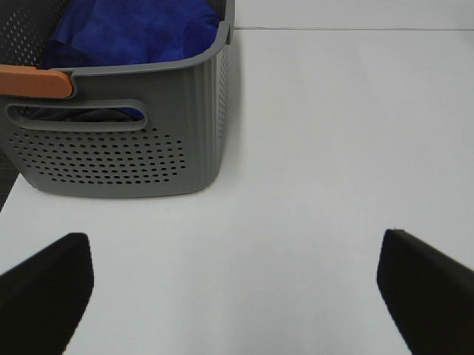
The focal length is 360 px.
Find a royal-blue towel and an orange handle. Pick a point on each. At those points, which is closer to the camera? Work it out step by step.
Royal-blue towel: pixel (137, 30), depth ≈ 49.3 cm
Orange handle: pixel (32, 81), depth ≈ 28.2 cm
Compare the depths: 28.2 < 49.3
Answer: orange handle
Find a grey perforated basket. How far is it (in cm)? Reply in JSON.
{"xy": [125, 160], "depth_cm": 36.6}
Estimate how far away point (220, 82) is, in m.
0.359
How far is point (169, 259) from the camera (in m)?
0.377
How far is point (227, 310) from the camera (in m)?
0.345
